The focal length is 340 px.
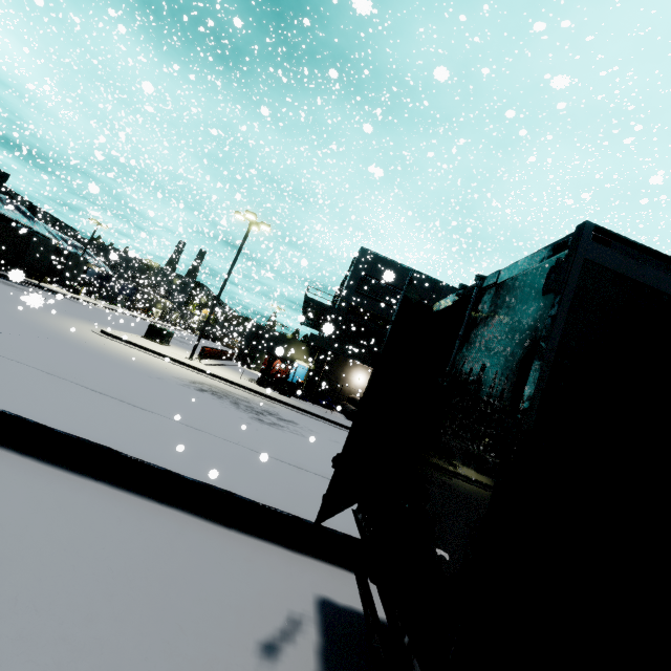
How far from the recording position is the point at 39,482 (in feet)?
13.9

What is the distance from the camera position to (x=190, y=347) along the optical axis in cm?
3170

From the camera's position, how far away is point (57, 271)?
108ft

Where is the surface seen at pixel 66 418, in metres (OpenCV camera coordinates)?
(-4.19, 1.30, 5.23)

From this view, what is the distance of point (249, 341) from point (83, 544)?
35.1 metres

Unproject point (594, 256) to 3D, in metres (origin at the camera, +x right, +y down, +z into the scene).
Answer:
(1.53, -0.47, 1.98)

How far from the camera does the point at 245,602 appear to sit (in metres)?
3.63

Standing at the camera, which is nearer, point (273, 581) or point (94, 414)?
point (273, 581)

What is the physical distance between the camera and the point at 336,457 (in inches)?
131

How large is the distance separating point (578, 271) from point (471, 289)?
4.69 feet

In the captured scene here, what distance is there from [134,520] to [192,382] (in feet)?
37.1

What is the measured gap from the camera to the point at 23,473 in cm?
430

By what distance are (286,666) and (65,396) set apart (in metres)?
5.80

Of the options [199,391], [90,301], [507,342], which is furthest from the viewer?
[90,301]

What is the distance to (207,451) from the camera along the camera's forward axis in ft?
20.6

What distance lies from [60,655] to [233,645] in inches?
52.3

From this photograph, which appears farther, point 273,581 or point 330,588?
point 330,588

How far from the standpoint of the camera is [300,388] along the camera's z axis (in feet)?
102

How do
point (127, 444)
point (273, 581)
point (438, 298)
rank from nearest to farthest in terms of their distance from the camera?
point (273, 581), point (127, 444), point (438, 298)

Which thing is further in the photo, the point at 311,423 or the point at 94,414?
the point at 311,423

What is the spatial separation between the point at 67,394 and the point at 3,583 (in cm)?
434

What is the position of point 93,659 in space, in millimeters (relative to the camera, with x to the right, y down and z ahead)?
(-1785, 2397, 2479)

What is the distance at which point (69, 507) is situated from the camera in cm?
399
